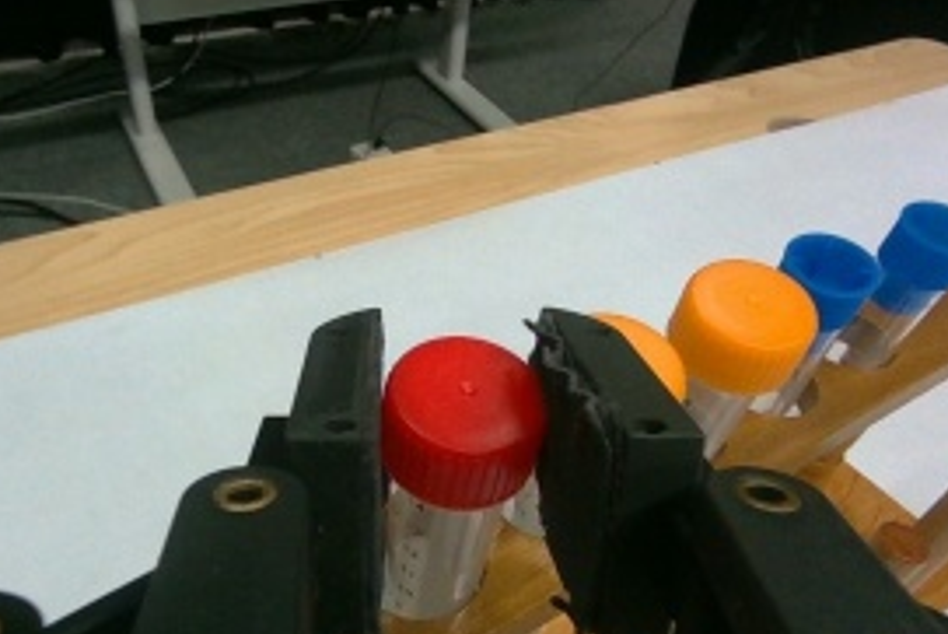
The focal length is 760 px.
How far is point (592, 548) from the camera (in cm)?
7.7
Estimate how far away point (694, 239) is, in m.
0.356
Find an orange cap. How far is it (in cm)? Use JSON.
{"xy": [746, 324], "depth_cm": 11.7}
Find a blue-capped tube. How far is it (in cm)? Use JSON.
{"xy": [935, 239], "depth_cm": 14.5}
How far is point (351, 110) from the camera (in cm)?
175.7
